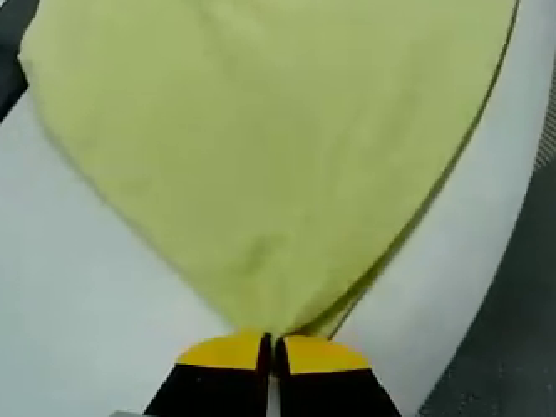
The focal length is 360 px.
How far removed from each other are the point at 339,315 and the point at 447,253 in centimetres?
5.2

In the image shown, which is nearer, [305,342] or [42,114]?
[305,342]

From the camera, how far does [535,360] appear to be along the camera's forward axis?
112 millimetres

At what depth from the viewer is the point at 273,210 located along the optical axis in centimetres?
14.3

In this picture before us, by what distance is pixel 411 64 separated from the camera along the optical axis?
0.162m

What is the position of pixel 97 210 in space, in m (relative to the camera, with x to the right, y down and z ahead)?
(-0.086, 0.002, 0.156)

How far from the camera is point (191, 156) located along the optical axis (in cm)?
15.6

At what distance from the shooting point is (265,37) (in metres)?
0.172

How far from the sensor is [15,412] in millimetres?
124

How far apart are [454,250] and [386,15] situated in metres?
0.133

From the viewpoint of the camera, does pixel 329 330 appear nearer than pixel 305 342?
No

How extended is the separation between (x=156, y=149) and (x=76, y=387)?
0.393ft

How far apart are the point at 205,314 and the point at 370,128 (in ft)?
0.346

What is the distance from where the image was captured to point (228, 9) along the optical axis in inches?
7.16

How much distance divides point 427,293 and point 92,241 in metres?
0.148

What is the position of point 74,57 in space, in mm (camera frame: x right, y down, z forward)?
(-131, -94, 186)

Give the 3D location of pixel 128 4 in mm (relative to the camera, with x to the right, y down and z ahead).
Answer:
(-103, -137, 197)

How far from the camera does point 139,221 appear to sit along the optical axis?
15.0 cm

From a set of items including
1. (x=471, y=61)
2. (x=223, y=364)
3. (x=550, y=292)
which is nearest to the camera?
(x=223, y=364)

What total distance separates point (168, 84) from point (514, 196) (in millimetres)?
180

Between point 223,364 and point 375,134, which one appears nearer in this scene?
point 223,364

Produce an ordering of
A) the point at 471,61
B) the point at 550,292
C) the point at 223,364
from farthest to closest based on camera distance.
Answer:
the point at 471,61
the point at 550,292
the point at 223,364

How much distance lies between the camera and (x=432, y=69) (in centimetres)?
16.1
